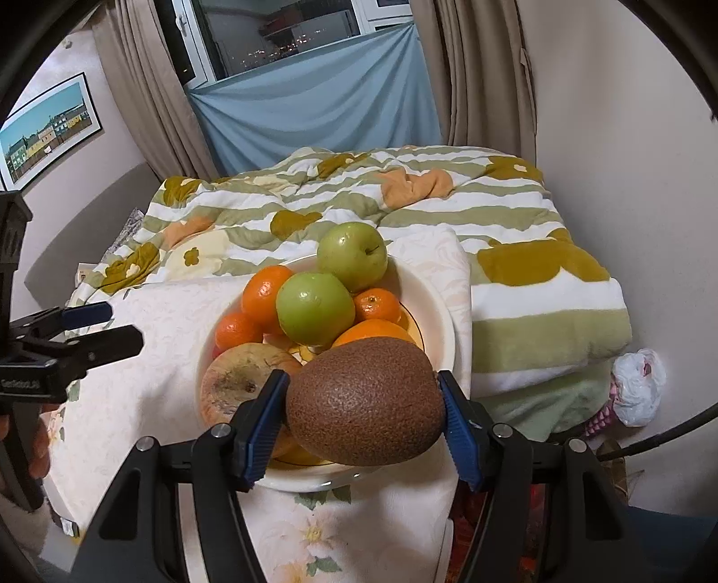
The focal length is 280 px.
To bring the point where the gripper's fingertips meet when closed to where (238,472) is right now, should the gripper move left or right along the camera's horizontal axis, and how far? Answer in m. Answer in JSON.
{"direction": "left", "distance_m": 0.035}

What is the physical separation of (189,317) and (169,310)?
5.8cm

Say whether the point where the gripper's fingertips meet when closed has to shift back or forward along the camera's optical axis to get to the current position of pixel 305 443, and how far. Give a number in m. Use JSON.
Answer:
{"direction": "back", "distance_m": 0.035}

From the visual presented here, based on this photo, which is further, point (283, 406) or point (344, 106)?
point (344, 106)

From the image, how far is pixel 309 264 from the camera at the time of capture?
0.824ft

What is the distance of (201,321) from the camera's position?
0.282 meters

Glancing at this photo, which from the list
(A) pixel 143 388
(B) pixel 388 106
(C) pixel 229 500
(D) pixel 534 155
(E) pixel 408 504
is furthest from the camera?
(B) pixel 388 106

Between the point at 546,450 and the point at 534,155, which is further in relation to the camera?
the point at 534,155

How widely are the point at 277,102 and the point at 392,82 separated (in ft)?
1.983

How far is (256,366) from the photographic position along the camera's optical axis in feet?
0.470

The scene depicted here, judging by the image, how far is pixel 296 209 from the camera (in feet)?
2.724

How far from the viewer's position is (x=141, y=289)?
15.35 inches

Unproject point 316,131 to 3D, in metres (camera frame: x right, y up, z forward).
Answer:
(-0.228, 0.928, 1.239)

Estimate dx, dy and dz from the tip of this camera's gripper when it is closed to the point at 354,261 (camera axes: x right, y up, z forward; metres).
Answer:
(-0.004, 0.068, 0.059)

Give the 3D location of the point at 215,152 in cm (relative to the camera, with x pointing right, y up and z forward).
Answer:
(-89.6, 96.1, 134.9)

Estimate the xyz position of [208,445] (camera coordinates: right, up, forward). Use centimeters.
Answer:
(-4.4, -4.1, 6.5)

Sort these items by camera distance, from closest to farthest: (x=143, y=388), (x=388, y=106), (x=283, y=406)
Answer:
1. (x=283, y=406)
2. (x=143, y=388)
3. (x=388, y=106)

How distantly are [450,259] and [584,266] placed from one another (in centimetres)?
25.3

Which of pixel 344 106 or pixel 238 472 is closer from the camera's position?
pixel 238 472

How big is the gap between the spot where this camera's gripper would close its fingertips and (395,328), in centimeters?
4.4

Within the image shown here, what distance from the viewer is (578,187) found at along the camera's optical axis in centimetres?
59.6

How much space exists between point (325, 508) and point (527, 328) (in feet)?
1.044

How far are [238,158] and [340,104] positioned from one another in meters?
0.707

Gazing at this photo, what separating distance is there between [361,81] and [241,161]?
851 millimetres

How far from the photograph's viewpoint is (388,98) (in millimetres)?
1062

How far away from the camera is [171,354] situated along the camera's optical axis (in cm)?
25.7

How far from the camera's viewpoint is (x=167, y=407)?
209mm
